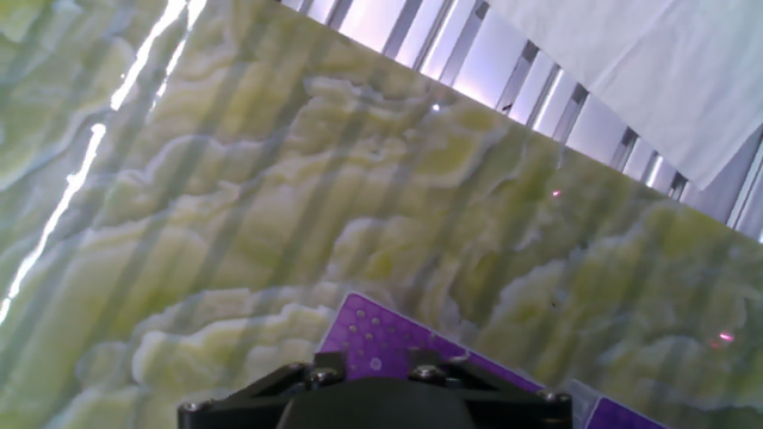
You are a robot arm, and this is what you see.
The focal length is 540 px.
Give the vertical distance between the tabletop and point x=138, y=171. 0.0 in
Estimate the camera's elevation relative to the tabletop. 13.0 in
